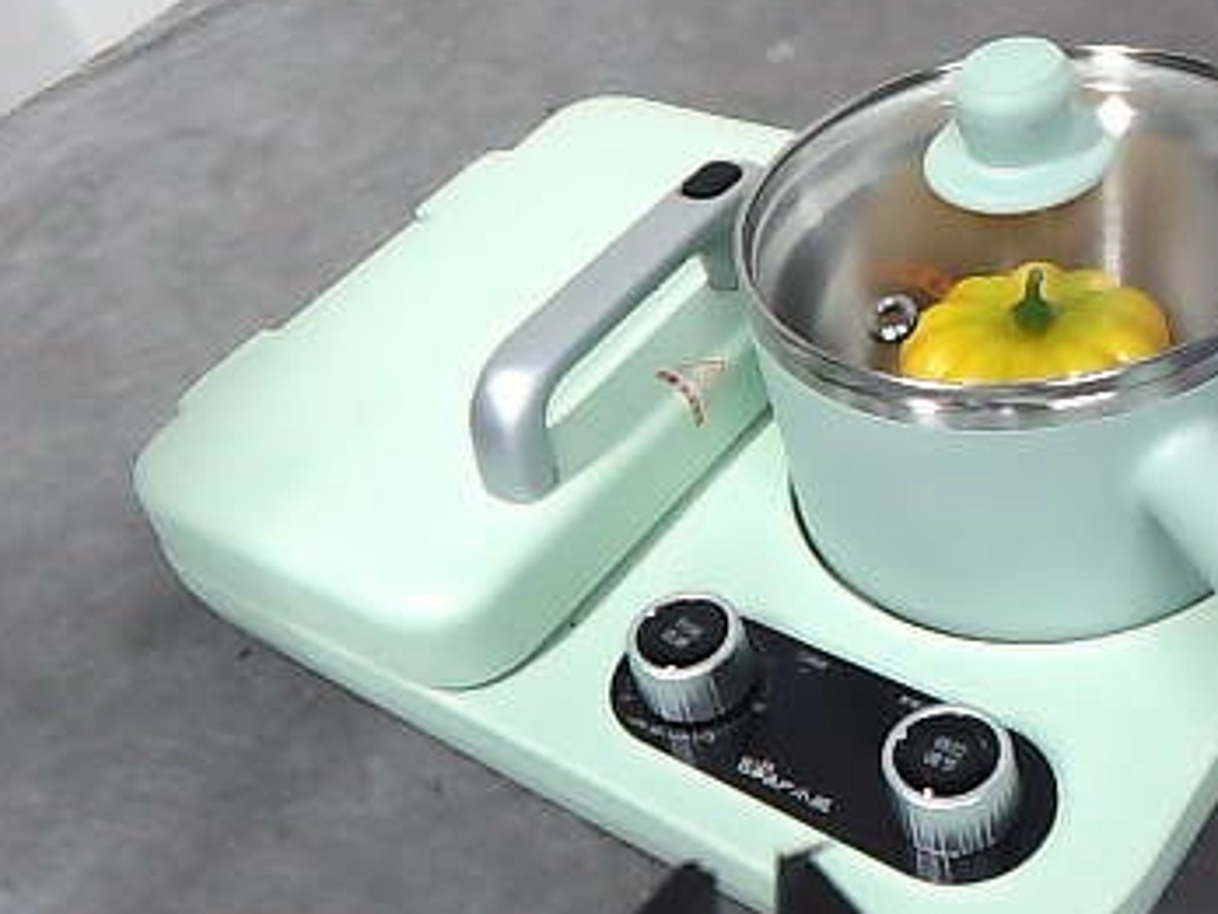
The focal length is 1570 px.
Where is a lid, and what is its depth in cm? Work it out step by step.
Location: (1034, 141)
Edges: (1036, 40), (1036, 421)
Apparent size = 421 − 40 = 381 px
True size ≈ 9.5 cm
Distance from the camera = focal length × true size / apparent size = 1570 × 9.5 / 381 = 39.1 cm
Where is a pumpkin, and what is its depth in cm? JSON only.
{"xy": [1034, 327], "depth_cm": 44.1}
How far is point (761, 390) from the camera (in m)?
0.514
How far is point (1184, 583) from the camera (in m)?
0.421
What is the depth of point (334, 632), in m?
0.482
